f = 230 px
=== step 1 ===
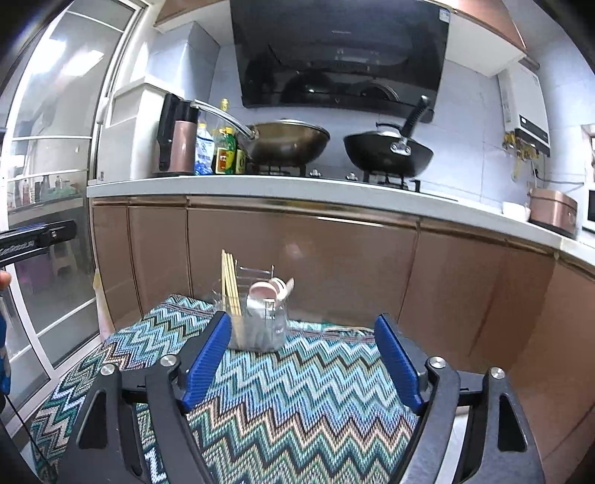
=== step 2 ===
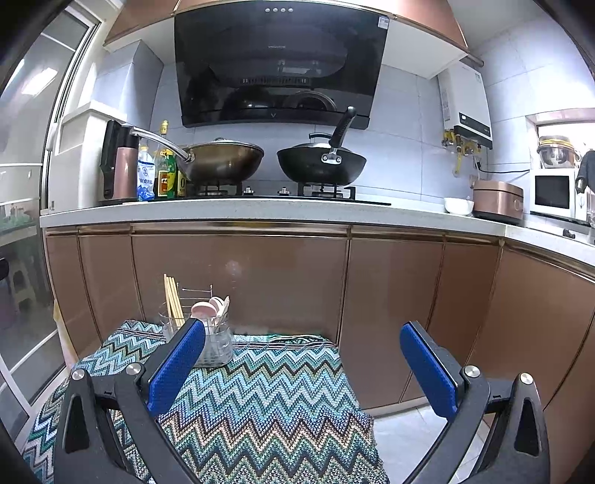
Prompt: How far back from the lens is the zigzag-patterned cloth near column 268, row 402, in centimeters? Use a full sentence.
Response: The range from the camera to the zigzag-patterned cloth near column 268, row 402 is 34.3 cm.

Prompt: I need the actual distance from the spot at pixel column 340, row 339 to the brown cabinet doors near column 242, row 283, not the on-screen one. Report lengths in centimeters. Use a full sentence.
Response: The straight-line distance between the spot at pixel column 340, row 339 and the brown cabinet doors near column 242, row 283 is 30.6 cm.

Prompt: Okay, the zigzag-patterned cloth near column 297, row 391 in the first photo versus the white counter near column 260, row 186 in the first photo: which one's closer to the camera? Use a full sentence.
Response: Out of the zigzag-patterned cloth near column 297, row 391 in the first photo and the white counter near column 260, row 186 in the first photo, closest to the camera is the zigzag-patterned cloth.

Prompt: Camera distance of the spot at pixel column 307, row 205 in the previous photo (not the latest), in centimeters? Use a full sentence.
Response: The distance between the lens and the spot at pixel column 307, row 205 in the previous photo (not the latest) is 48.2 cm.

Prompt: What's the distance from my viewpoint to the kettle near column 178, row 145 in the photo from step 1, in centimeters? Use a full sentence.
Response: The kettle near column 178, row 145 in the photo from step 1 has a depth from the camera of 55.9 cm.

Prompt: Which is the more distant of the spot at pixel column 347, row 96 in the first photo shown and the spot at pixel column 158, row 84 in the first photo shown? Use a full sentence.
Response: Checking the spot at pixel column 347, row 96 in the first photo shown against the spot at pixel column 158, row 84 in the first photo shown, the farther from the camera turns out to be the spot at pixel column 347, row 96 in the first photo shown.

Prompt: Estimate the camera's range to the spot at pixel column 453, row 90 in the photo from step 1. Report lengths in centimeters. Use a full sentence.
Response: The estimated depth of the spot at pixel column 453, row 90 in the photo from step 1 from the camera is 75.5 cm.

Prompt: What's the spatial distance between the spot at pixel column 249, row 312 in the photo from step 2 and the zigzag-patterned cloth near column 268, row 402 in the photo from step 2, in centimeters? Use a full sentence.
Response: Between the spot at pixel column 249, row 312 in the photo from step 2 and the zigzag-patterned cloth near column 268, row 402 in the photo from step 2, the distance is 25.2 cm.

